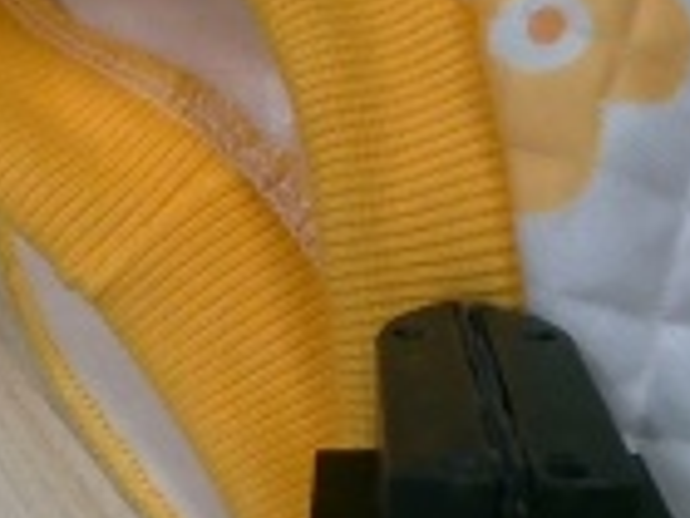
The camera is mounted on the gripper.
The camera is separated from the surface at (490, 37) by 98 mm.
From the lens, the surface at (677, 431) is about 91 mm away.
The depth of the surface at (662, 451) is 91 mm.
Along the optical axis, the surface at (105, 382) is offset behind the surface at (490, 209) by 37 mm.
